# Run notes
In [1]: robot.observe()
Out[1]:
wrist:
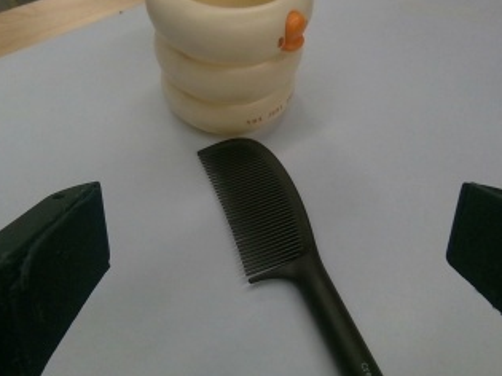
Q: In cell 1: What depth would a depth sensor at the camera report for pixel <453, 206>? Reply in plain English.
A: The camera is 9.7 in from pixel <453, 206>.
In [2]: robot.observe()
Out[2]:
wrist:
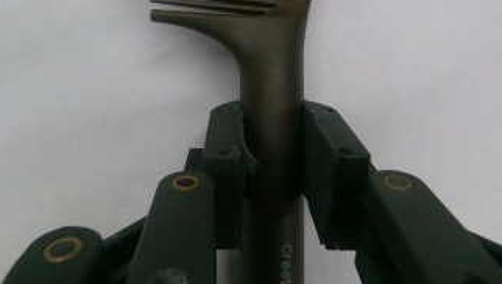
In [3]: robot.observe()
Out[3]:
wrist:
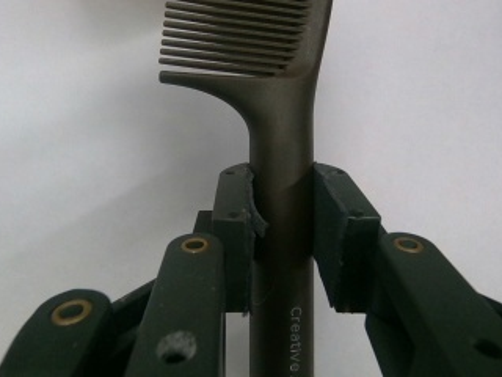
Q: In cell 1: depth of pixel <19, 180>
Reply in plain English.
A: 9.2 in or so.
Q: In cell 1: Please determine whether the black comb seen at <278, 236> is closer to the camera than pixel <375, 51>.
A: yep
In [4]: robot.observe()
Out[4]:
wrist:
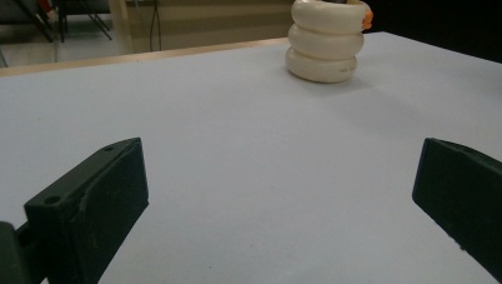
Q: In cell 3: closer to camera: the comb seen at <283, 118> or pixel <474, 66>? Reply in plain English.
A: The comb seen at <283, 118> sits closer.
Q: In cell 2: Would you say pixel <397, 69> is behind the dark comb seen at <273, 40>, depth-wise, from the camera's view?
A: yep
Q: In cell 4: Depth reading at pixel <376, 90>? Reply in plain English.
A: Maybe 14.5 in.
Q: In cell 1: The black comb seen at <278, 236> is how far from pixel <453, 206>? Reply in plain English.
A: The distance is about 5.1 in.
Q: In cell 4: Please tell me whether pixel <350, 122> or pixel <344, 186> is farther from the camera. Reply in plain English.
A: Pixel <350, 122> is farther.
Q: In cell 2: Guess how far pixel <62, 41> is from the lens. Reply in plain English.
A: I'd estimate 4.1 in.
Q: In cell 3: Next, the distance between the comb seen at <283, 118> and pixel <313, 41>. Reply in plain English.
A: Just about 0.9 in.
